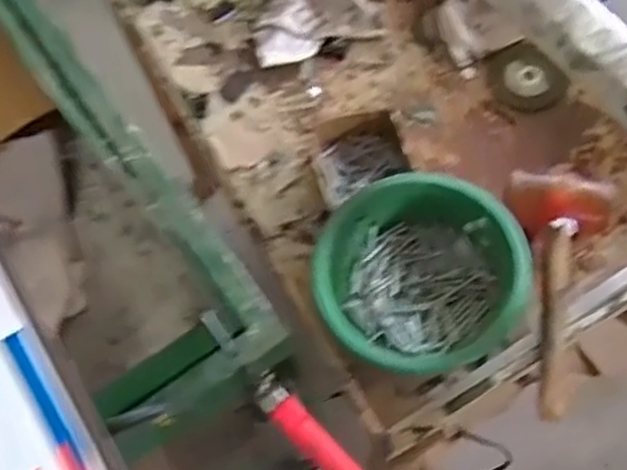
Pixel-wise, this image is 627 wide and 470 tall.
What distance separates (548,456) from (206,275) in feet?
2.723

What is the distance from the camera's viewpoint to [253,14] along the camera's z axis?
1049 mm

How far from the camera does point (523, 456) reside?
1.317 meters

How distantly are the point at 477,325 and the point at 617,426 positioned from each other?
1.978ft

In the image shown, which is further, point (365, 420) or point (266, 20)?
point (266, 20)

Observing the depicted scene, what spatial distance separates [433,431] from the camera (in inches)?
29.80

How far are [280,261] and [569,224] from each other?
13.01 inches

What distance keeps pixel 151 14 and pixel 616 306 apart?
2.360 feet

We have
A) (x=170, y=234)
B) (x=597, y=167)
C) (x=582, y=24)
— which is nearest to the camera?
(x=582, y=24)

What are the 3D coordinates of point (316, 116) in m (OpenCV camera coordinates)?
(0.007, -0.152, 0.980)

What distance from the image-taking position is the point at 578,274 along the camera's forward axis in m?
0.858

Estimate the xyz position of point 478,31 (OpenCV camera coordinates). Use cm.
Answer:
(22.6, -27.7, 100.7)

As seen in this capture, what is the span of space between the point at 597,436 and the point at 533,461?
0.428 ft

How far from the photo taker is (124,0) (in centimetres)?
109.0

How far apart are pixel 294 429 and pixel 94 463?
0.259 meters

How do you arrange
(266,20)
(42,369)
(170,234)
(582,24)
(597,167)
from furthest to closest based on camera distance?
(266,20) > (597,167) > (170,234) > (582,24) > (42,369)

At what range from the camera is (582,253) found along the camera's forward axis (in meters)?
0.860

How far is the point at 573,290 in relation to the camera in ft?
2.777

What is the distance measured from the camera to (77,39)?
6.628ft

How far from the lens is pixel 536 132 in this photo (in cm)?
95.5

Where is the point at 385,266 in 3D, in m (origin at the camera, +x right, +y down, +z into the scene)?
(0.084, 0.036, 0.855)

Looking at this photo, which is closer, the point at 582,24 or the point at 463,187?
the point at 582,24

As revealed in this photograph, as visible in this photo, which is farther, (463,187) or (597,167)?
(597,167)
